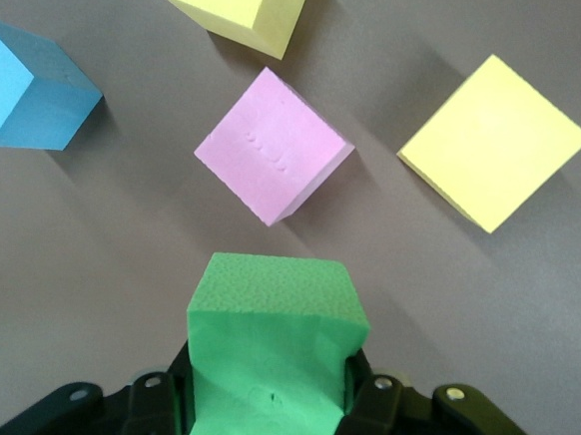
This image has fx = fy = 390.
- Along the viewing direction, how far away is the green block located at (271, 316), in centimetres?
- 12.5 centimetres
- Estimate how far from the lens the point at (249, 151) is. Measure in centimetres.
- 21.3 centimetres
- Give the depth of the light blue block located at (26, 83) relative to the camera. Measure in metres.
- 0.240 metres
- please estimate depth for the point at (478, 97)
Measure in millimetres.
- 182 millimetres
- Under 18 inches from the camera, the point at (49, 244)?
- yes
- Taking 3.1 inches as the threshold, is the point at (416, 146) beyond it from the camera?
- yes
